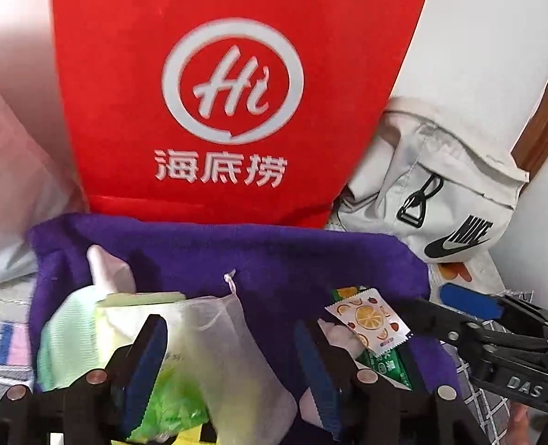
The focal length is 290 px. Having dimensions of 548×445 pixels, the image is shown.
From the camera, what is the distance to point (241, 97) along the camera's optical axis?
165 mm

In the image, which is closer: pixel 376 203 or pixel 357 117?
pixel 357 117

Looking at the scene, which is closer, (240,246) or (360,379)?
(360,379)

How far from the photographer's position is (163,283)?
0.219 metres

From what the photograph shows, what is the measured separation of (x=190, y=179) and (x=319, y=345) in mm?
157

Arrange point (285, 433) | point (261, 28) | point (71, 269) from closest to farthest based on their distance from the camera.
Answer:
1. point (261, 28)
2. point (285, 433)
3. point (71, 269)

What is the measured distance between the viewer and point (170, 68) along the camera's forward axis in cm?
14.0

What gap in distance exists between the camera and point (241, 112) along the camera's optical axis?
17.3 cm

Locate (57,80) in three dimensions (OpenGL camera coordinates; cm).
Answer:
(-12.9, 9.4, -12.5)

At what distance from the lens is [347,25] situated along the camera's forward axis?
0.457ft

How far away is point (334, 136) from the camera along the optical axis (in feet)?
0.664

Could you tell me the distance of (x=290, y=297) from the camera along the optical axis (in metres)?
0.248

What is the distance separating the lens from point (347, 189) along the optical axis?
0.297 m

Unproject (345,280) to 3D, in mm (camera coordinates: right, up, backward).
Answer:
(71, -56, -273)

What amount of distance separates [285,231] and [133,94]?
0.552ft

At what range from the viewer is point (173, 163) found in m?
0.192

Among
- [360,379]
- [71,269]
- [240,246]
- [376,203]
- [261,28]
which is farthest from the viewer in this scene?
[376,203]

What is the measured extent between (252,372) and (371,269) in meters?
0.171

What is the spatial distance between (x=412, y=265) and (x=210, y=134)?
233 mm

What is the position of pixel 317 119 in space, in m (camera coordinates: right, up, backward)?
(0.031, 0.071, -0.189)

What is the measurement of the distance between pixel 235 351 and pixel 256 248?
0.370 ft

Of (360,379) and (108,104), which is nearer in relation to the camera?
(360,379)

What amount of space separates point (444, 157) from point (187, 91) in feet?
0.802
